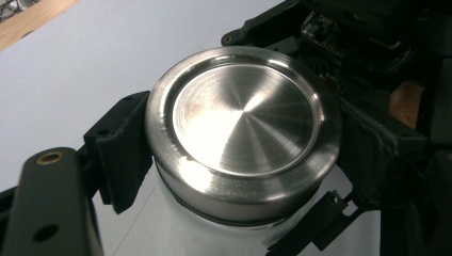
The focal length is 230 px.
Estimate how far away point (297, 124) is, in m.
0.086
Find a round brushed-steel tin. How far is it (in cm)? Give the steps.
Pixel: (243, 114)
Opposite edges: (148, 136), (339, 136)
Span in the image = 339 − 148 = 191 px
Physical span ≈ 6.8 cm
Distance = focal length × physical span / span in the image = 230 × 6.8 / 191 = 8.2 cm
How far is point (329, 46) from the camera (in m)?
0.109
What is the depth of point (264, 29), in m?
0.134
